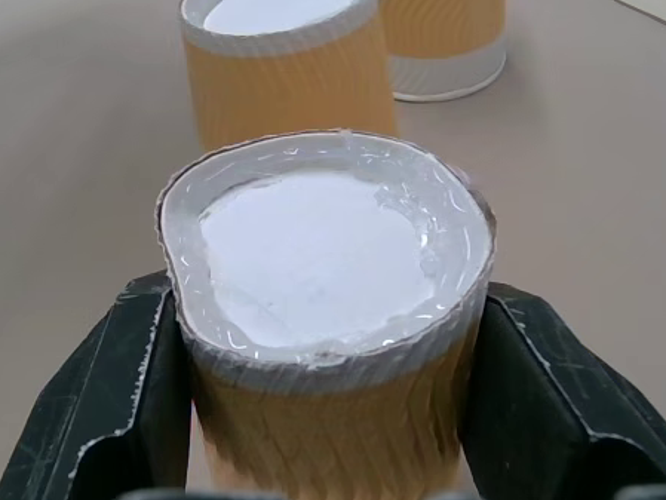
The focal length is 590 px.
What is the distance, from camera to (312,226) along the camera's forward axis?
0.301 ft

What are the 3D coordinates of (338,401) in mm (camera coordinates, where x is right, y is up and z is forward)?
(1, -18, 72)

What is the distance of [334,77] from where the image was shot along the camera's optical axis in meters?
0.15

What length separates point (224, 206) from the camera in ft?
0.31

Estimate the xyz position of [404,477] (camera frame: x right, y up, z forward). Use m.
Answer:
(0.010, -0.032, 0.082)

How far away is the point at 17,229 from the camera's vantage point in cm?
23.6

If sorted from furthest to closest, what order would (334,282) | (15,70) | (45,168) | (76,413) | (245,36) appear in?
(15,70) > (45,168) > (245,36) > (334,282) > (76,413)

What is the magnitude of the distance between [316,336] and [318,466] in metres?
0.02

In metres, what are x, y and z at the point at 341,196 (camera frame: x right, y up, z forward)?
(0.001, 0.009, 0.096)

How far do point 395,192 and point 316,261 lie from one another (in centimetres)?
1.9

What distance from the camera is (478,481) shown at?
0.273 feet

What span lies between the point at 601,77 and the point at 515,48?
0.144 feet

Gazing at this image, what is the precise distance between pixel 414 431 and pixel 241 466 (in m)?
0.03

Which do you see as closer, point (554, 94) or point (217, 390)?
point (217, 390)

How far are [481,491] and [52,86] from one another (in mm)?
319

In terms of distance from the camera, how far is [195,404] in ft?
0.28

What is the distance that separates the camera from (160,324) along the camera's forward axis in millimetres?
78

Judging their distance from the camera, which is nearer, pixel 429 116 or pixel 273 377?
pixel 273 377

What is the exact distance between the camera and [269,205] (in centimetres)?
9.6

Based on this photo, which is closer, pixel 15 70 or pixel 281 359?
pixel 281 359

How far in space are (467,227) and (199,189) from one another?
1.73 inches

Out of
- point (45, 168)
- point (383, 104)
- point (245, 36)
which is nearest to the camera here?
point (245, 36)

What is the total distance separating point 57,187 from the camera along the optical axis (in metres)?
0.25
